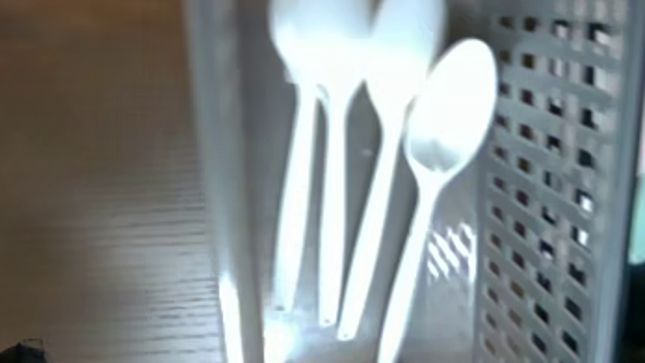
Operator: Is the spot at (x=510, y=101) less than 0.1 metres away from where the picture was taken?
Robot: nope
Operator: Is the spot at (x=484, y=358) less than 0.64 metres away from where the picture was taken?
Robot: yep
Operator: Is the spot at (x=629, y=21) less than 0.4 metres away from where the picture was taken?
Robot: yep
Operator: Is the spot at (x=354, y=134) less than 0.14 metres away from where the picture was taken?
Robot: nope
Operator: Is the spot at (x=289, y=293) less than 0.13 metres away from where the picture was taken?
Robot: nope
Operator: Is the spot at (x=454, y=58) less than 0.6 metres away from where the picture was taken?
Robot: yep
